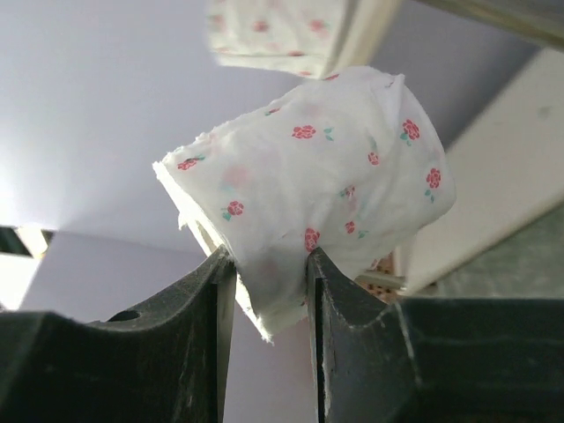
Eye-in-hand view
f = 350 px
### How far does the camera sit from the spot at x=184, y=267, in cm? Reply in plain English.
In camera coordinates, the spot at x=184, y=267 has a depth of 104.7 cm.

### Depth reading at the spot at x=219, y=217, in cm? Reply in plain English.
The distance between the camera and the spot at x=219, y=217 comes out to 12.7 cm.

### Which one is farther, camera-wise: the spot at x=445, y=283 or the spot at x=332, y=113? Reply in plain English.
Between the spot at x=332, y=113 and the spot at x=445, y=283, the one that lies farther from the camera is the spot at x=445, y=283.

